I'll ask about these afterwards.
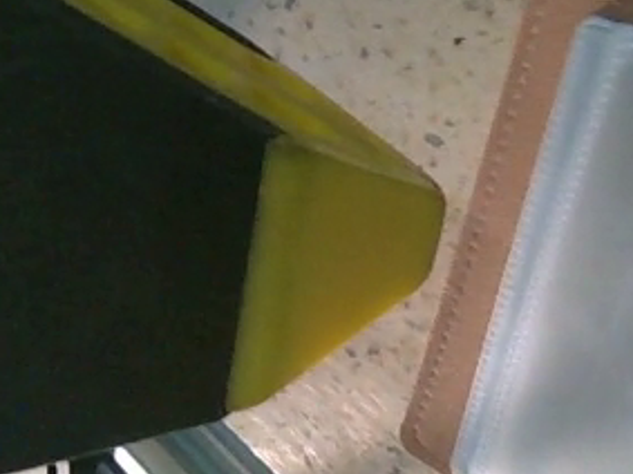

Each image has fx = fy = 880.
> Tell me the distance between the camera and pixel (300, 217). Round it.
4 inches.
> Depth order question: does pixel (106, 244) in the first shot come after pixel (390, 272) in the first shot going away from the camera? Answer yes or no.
No.
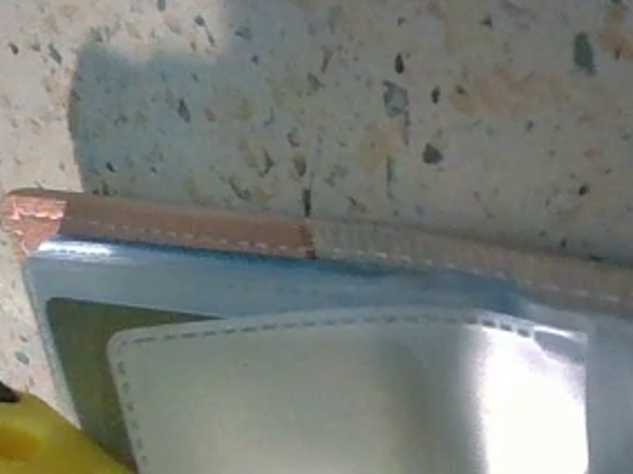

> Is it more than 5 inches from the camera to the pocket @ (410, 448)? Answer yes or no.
No.
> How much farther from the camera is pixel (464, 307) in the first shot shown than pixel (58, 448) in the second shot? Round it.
2 inches.
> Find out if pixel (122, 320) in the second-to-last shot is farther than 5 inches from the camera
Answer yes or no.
No.
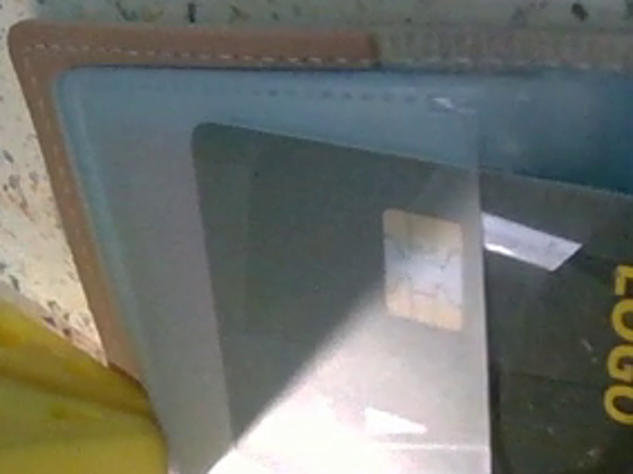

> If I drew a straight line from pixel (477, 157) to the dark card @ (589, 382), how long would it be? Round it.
1 inch.
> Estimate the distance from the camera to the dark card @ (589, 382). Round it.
3 inches.
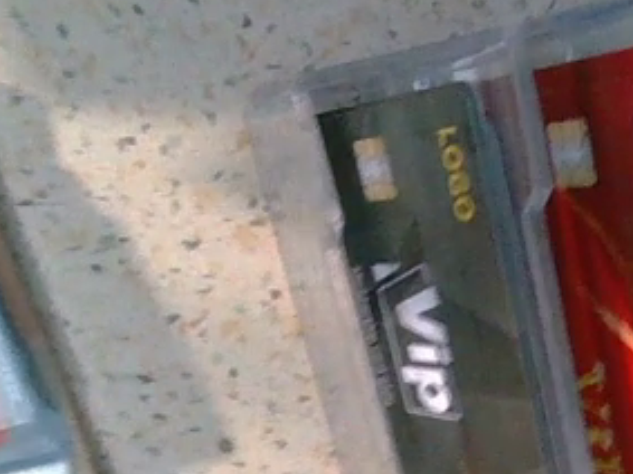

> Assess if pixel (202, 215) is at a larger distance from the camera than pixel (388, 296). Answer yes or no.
Yes.
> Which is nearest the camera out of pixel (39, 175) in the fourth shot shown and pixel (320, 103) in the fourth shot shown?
Pixel (320, 103) in the fourth shot shown.
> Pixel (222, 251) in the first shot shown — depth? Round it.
4 inches.
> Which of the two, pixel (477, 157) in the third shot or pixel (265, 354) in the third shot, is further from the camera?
Pixel (265, 354) in the third shot.
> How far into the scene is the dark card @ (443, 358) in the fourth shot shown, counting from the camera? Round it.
6 inches.
